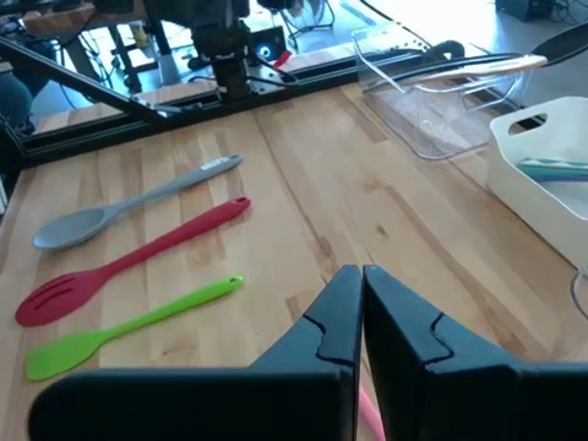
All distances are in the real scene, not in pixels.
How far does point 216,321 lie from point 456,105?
49.1 centimetres

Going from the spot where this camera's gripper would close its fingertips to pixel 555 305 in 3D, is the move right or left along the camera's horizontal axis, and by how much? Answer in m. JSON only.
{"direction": "right", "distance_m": 0.218}

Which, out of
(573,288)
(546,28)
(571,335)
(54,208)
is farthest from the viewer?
(546,28)

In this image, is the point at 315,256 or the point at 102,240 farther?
the point at 102,240

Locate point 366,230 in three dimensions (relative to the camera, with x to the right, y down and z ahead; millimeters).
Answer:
(84, 12, 450)

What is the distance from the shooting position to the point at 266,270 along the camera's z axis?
43.0 cm

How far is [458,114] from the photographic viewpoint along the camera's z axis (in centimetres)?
59.9

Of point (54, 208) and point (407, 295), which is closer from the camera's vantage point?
point (407, 295)

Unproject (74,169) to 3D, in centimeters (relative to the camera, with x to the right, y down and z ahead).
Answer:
(-33.6, -7.8, 64.4)

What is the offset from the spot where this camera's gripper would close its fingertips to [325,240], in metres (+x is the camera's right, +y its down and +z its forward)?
(0.016, 0.005, 0.341)

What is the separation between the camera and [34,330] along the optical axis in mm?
421

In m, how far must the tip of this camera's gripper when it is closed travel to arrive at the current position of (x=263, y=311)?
0.30

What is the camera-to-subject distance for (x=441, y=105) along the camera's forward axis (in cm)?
62.5

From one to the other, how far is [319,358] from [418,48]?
2.580 feet

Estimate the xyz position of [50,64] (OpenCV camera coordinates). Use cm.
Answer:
(-34.1, -22.1, 59.2)

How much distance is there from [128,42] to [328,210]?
9.487 ft

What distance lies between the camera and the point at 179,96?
766mm

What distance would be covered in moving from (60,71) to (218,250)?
0.37 meters

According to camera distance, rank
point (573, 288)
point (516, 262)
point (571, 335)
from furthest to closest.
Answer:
point (516, 262)
point (573, 288)
point (571, 335)

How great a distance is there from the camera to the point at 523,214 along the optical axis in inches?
16.36

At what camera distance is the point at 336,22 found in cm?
349.5

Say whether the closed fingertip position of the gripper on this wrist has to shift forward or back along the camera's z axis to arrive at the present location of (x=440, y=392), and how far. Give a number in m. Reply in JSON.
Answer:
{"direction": "back", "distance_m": 0.052}

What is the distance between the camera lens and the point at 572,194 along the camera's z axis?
427mm

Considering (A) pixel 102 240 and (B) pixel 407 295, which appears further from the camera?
(A) pixel 102 240

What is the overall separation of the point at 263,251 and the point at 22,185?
422 millimetres

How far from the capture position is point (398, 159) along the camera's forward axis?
539 millimetres

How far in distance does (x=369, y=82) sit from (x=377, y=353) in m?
0.64
